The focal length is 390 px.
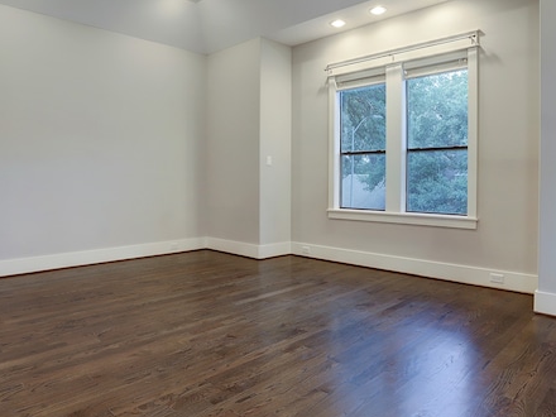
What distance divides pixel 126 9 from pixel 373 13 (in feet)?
9.99

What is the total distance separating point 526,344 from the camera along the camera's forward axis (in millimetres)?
2642

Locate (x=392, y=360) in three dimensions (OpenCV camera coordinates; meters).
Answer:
(0.68, 0.90, 2.41)

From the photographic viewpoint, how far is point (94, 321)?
10.1ft

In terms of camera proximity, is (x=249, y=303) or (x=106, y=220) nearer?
(x=249, y=303)

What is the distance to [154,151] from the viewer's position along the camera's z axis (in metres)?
5.58

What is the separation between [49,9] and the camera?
447 cm

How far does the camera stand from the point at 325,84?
17.3ft

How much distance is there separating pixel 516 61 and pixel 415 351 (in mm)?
2942

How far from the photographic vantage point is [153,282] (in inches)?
166

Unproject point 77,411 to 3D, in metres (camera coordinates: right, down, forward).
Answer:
(-0.92, 0.93, 1.86)

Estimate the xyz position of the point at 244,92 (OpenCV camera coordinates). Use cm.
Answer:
(-47, -164, 549)

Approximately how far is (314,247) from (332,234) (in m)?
0.37

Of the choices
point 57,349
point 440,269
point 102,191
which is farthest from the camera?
point 102,191

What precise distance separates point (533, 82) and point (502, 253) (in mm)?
1636

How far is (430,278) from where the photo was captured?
438 centimetres

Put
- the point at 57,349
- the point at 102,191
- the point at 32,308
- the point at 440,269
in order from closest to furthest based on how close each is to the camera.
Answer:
the point at 57,349 < the point at 32,308 < the point at 440,269 < the point at 102,191

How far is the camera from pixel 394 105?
4.59 m

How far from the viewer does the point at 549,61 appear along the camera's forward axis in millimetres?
3102

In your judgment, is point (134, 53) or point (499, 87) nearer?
point (499, 87)

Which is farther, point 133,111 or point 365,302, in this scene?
point 133,111

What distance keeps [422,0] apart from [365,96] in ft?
4.16

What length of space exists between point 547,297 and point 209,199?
14.6 feet
